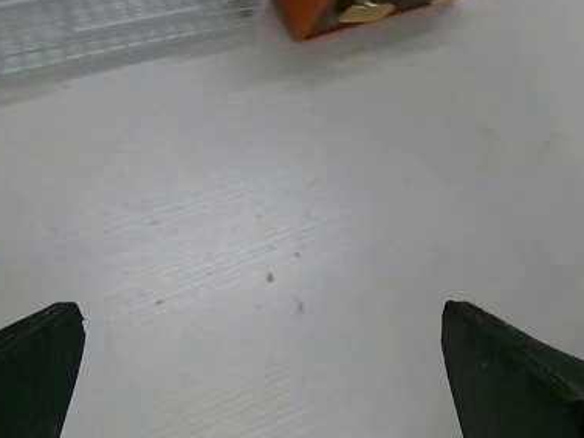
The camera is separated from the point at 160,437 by 325 mm.
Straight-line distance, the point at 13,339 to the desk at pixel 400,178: 352 mm.
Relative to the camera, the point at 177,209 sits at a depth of 373 mm.
